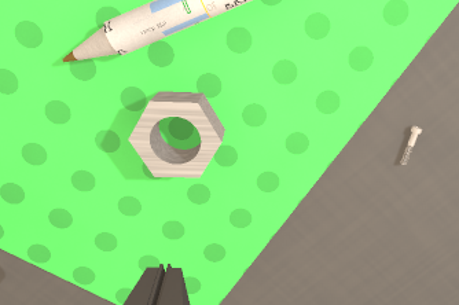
<question>How far would my fingertips travel in a straight line to get to the nut? No need to be exact.</question>
<answer>0.09 metres</answer>
<question>How far to the left or right of where the gripper is pointing is the bolt? No need to be exact.</question>
<answer>right: 0.08 metres</answer>
<question>From fingertips to the marker, what's the distance? No need to be exact.</question>
<answer>0.10 metres</answer>
<question>Euclidean distance, fingertips → the point at [260, 22]? No need to be exact.</question>
<answer>0.11 metres</answer>
<question>Given the gripper's current pointing direction, how far ahead of the fingertips is the bolt? No need to be exact.</question>
<answer>0.10 metres</answer>
